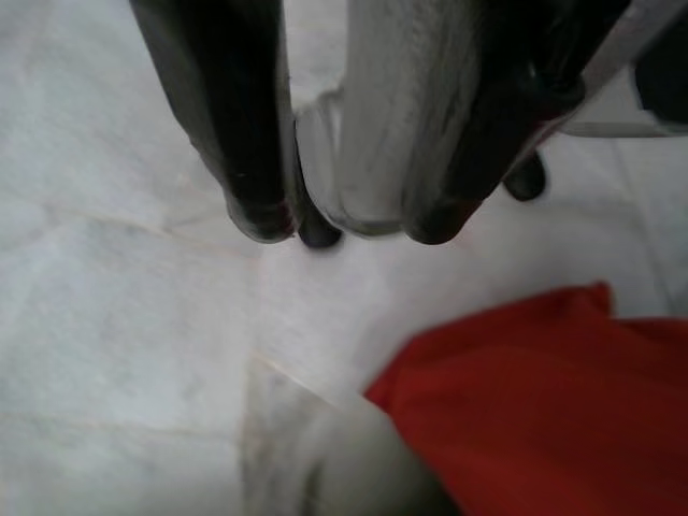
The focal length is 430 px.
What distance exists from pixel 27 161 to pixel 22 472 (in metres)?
0.401

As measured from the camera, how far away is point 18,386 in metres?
0.549

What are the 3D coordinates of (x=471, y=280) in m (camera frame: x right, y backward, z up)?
(0.184, -0.629, -0.036)

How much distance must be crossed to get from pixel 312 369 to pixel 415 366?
144 mm

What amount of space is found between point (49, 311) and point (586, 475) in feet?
2.016

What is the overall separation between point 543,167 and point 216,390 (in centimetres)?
57.2

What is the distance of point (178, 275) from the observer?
22.70 inches

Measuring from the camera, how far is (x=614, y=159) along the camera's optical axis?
65.7 centimetres

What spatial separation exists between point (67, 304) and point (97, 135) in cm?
22.7

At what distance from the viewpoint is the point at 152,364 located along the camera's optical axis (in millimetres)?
571

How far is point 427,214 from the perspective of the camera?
0.089 metres

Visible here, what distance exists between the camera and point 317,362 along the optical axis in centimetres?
59.9

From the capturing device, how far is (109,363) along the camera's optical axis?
1.849ft

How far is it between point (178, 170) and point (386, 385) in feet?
1.336

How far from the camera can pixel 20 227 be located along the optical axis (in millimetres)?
552

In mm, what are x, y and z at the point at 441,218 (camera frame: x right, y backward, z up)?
(20, -88, 8)

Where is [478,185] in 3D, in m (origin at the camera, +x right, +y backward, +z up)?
(0.023, -0.074, 0.012)

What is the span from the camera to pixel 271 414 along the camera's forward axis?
1.939ft
